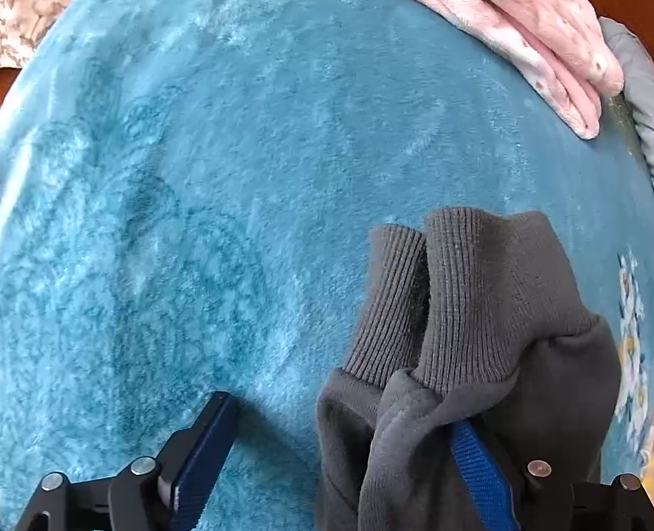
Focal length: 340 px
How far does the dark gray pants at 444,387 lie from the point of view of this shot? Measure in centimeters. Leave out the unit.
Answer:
9.4
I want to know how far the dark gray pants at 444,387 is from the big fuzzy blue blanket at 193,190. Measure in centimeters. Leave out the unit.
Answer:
10.6
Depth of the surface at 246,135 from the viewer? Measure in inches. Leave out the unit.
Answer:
4.9
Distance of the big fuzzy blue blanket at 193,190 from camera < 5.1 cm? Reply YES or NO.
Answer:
NO
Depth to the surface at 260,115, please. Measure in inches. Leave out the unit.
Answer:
5.1
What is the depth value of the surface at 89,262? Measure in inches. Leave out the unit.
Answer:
3.7
